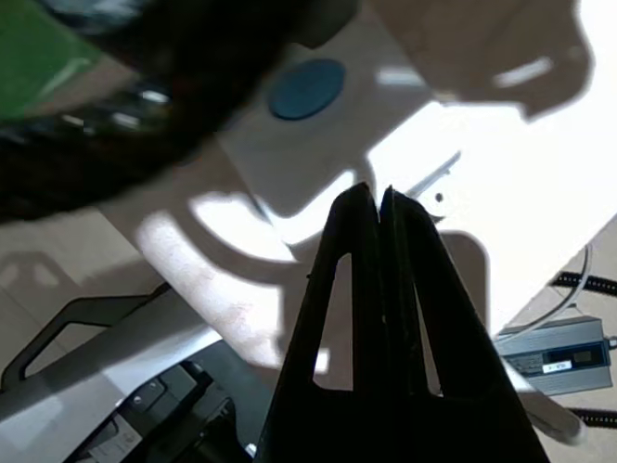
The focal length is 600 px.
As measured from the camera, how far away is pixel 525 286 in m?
0.186

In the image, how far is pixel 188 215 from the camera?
0.628 feet

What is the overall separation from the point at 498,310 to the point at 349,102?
0.082 meters

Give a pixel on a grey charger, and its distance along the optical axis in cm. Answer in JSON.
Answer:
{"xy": [553, 353], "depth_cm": 87.7}

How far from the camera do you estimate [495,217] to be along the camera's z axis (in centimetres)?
18.6

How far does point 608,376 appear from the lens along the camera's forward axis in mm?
862

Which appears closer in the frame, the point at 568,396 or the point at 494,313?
the point at 494,313

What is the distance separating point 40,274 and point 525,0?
1.000 m

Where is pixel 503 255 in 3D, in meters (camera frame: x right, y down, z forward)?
(0.060, 0.007, 0.186)

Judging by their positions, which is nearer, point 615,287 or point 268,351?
point 268,351

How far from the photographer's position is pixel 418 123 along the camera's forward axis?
15.8cm

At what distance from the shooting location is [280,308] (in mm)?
189

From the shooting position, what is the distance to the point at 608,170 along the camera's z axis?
0.181m

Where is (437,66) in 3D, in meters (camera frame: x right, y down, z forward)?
(0.040, -0.052, 0.188)

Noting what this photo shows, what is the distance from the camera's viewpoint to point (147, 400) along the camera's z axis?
0.783 metres

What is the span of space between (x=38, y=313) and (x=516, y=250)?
1.008 metres

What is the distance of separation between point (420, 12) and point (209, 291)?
0.110 meters
